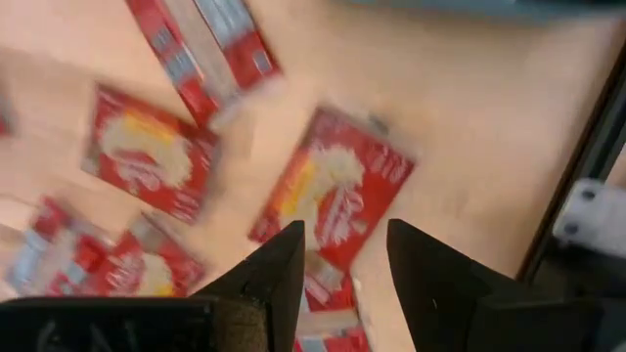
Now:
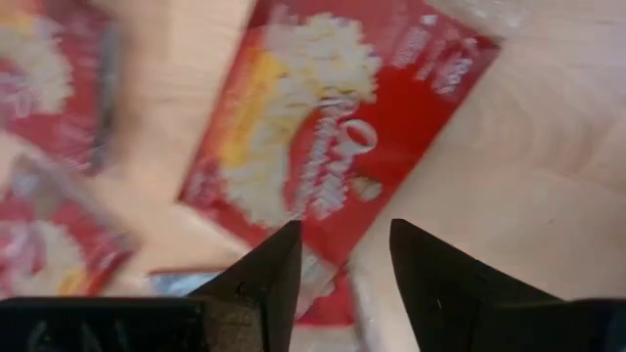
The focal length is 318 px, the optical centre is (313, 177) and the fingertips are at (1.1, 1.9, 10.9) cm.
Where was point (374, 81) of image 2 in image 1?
[362, 176]
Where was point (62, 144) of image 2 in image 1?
[176, 206]
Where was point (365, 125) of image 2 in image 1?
[358, 196]
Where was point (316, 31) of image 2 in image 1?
[333, 153]
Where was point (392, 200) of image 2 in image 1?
[373, 233]
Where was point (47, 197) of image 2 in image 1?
[153, 238]
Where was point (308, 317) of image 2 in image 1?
[328, 304]
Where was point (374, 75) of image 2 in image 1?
[362, 174]
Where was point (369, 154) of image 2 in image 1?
[360, 210]
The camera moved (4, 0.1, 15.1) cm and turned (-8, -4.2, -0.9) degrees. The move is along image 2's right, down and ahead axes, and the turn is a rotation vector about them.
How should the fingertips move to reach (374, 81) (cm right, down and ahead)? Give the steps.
Match in image 1: (362, 176)
Lens distortion: small
Without the rotation = (362, 176) rotated by (8, 4.2, 0.9) degrees = (387, 132)
Shift in y = 132 - 81 = 51 px
Pixels from centre = 132 - 177 = -45 px
Depth = (focal length * move down - pixels from centre * move ahead) / shift = (318 * 0.1 - (-45) * 15.1) / 51 = (31.8 - (-679.5)) / 51 = 711.3 / 51 = 13.9 cm
Right of the camera = (x - centre x) * depth / focal length = (374 - 313) * 13.9 / 318 = 2.7 cm
Down from the camera = (y - centre y) * depth / focal length = (81 - 177) * 13.9 / 318 = -4.2 cm
Offset = (right, down, depth) - fingertips = (2.7, -4.2, 13.9) - (1.1, 1.9, 10.9) = (1.6, -6.1, 3.0) cm
Between the fingers? no
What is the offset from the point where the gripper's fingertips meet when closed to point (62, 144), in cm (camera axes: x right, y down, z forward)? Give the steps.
Match in image 1: (176, 206)
Lens distortion: small
Without the rotation = (176, 206) rotated by (8, 4.2, 0.9) degrees = (203, 159)
Shift in x = 203 - 62 = 141 px
Pixels from centre = 203 - 313 = -110 px
Depth = (focal length * move right - pixels from centre * move ahead) / shift = (318 * 4 - (-110) * 15.1) / 141 = (1272 - (-1661)) / 141 = 2933 / 141 = 20.8 cm
Right of the camera: about -16.7 cm
Down from the camera: about -2.2 cm
Offset = (right, down, depth) - fingertips = (-16.7, -2.2, 20.8) - (1.1, 1.9, 10.9) = (-17.8, -4.1, 9.9) cm
Between the fingers? no
